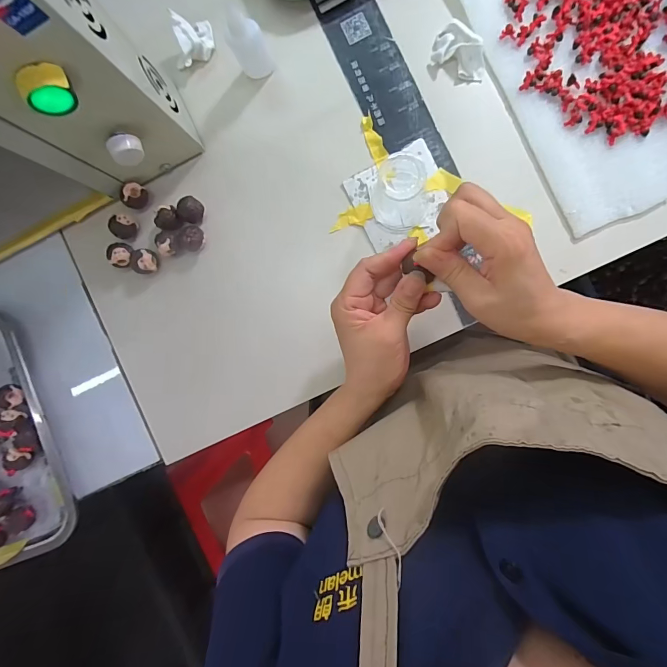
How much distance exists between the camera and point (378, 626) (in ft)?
0.626

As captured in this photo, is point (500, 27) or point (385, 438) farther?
point (500, 27)

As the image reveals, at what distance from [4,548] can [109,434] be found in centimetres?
16.4

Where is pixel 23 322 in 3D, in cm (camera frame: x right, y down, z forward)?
(-32.3, -1.4, 41.3)

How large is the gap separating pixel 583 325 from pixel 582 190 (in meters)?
0.167

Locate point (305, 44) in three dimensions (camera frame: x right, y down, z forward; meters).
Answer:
(-0.027, -0.297, 0.371)

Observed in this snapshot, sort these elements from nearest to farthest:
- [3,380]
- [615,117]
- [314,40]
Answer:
[615,117] → [314,40] → [3,380]

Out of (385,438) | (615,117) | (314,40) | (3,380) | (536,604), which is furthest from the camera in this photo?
(3,380)

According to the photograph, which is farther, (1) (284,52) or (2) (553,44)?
(1) (284,52)

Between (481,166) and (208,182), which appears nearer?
(481,166)

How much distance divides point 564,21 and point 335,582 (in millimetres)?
496

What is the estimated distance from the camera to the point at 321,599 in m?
0.227

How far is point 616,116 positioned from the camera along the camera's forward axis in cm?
31.1

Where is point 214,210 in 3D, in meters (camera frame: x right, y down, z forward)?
(-0.122, -0.130, 0.392)

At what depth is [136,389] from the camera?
41.2cm

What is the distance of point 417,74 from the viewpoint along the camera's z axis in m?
0.351

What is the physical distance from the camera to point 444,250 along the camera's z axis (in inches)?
9.47

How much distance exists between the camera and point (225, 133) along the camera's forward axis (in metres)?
0.388

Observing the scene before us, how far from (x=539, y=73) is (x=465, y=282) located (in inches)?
9.65

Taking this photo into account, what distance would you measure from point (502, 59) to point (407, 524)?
16.09 inches

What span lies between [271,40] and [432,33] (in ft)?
0.534

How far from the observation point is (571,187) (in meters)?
0.330

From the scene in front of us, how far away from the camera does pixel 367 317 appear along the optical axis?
0.924 feet
